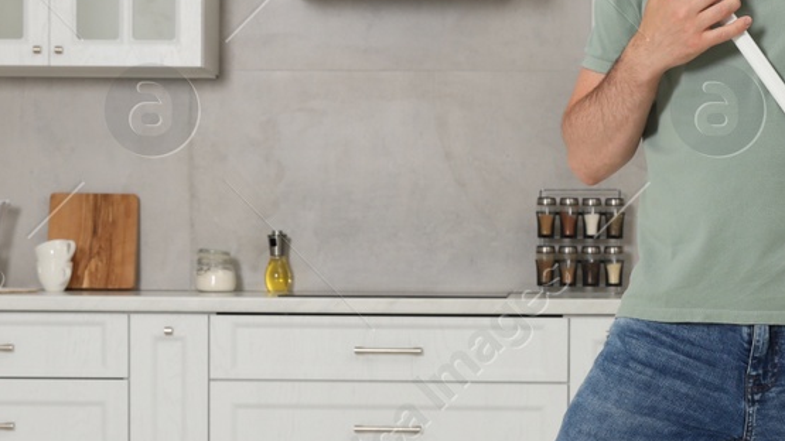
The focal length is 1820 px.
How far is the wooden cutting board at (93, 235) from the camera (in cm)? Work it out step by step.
Edges: (91, 192), (91, 290)
True size ≈ 24.5 cm
Apparent size = 290 − 192 = 98 px
Depth = focal length × true size ÷ apparent size = 1820 × 24.5 ÷ 98 = 455.0 cm
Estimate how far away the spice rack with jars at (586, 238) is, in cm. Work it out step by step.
Edges: (585, 189), (585, 289)
True size ≈ 24.1 cm
Apparent size = 289 − 189 = 100 px
Depth = focal length × true size ÷ apparent size = 1820 × 24.1 ÷ 100 = 438.6 cm
